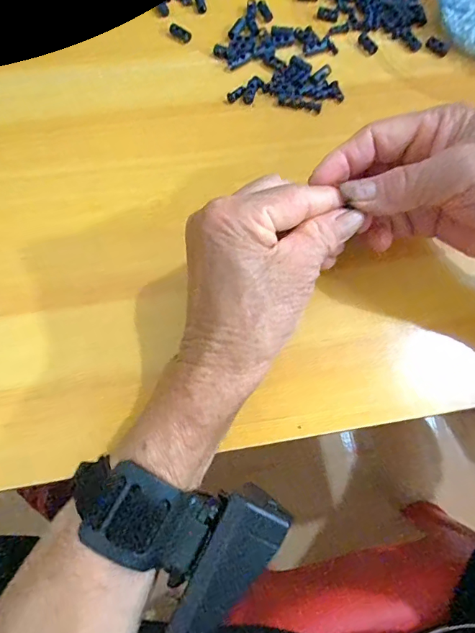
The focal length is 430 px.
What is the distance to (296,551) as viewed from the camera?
673mm

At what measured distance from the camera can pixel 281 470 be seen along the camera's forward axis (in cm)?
70.7

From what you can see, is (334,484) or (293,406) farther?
(334,484)

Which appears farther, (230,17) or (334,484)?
(334,484)

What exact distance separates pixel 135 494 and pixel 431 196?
0.199 m

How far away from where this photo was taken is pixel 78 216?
297mm

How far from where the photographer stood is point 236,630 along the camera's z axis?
355mm

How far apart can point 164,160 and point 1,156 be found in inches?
4.84

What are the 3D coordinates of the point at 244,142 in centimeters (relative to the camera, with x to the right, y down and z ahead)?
(0.5, -12.8, 31.5)

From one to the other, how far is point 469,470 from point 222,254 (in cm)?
71.9

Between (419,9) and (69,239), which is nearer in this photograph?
(69,239)

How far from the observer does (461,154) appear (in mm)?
206

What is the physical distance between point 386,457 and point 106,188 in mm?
612

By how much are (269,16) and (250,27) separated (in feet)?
0.075

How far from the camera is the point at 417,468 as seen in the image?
697 mm

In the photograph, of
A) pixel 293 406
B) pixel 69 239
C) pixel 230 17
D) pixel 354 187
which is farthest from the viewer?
pixel 230 17

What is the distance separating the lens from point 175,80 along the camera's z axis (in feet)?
1.115

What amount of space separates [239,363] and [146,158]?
0.197 metres

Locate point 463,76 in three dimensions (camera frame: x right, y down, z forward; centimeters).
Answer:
(18.3, -19.5, 34.7)

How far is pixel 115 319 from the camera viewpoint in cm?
26.6

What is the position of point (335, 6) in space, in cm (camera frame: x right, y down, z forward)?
(8.3, -26.4, 36.3)

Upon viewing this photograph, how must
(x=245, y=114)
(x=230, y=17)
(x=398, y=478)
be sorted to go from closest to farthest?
(x=245, y=114) < (x=230, y=17) < (x=398, y=478)

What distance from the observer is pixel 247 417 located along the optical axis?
246 millimetres
